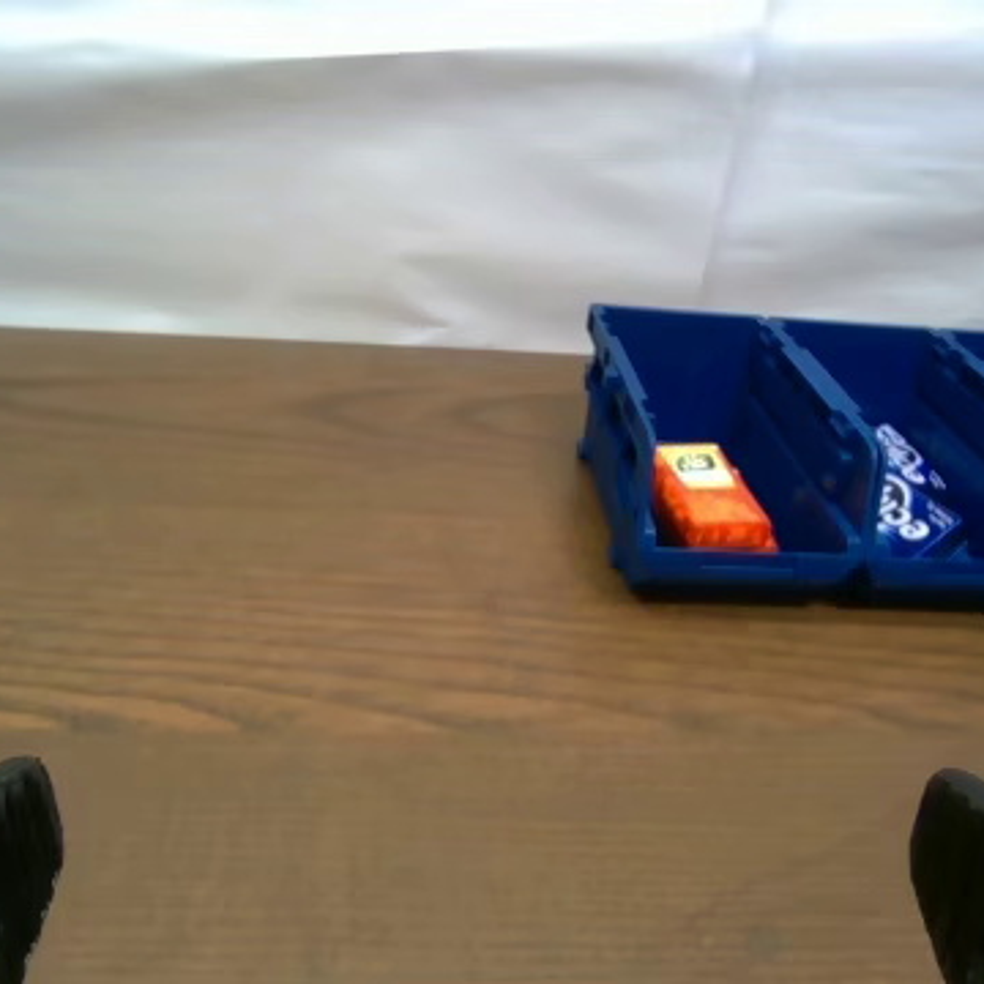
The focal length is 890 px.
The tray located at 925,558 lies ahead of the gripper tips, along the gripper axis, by 268 mm.
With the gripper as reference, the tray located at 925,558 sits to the right.
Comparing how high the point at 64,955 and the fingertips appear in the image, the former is lower.
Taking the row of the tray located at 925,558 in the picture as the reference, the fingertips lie below it.
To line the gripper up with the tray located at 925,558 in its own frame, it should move 180 mm right and 120 mm down.
